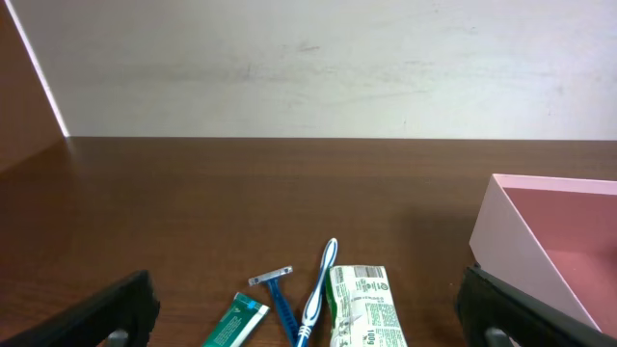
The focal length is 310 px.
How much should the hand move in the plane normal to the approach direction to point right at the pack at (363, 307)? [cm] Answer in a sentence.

To line the gripper up with the pack at (363, 307) in its own frame, it should move 4.4 centimetres to the right and 13.5 centimetres down.

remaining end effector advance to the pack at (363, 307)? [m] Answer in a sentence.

For the fingertips to be even with the pack at (363, 307), the arm must advance 0.107 metres.

